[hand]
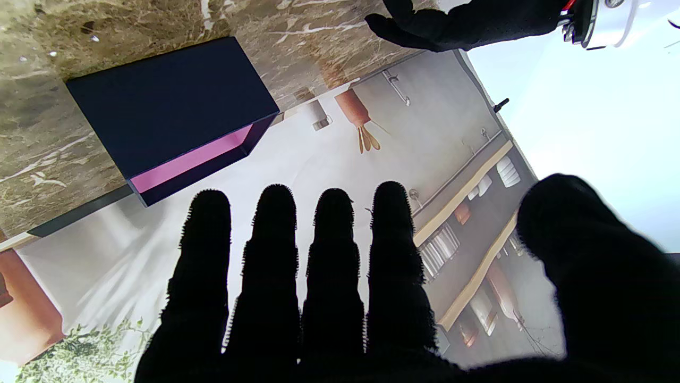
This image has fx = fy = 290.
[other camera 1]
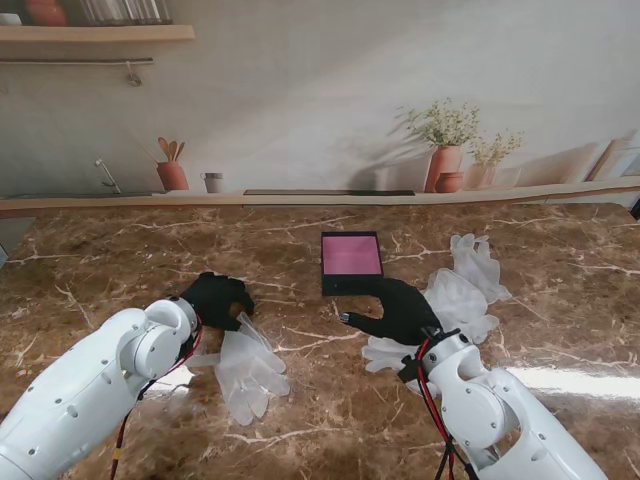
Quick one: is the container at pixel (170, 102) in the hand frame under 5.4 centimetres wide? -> no
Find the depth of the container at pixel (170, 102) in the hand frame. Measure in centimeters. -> 20.9
